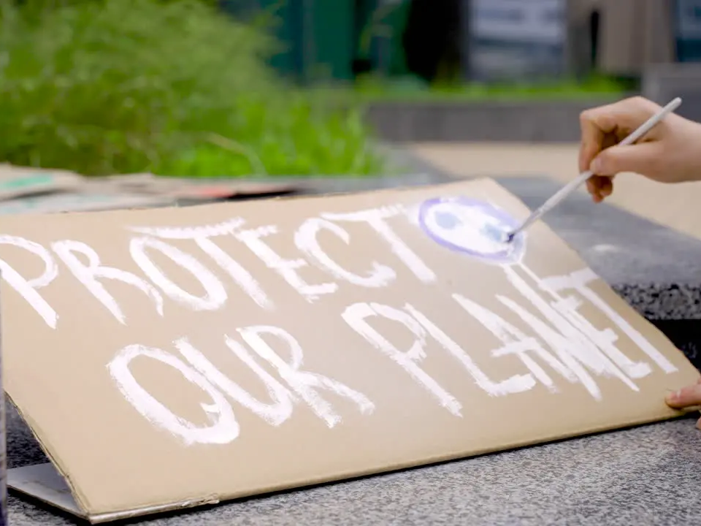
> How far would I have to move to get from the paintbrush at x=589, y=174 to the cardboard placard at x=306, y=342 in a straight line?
~34 cm
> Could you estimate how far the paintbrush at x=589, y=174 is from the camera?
~157 cm
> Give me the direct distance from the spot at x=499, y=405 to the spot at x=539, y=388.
~5 cm
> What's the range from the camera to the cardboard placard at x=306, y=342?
~138 cm
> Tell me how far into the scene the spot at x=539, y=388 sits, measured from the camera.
~142 cm
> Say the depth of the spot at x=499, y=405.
~139 cm
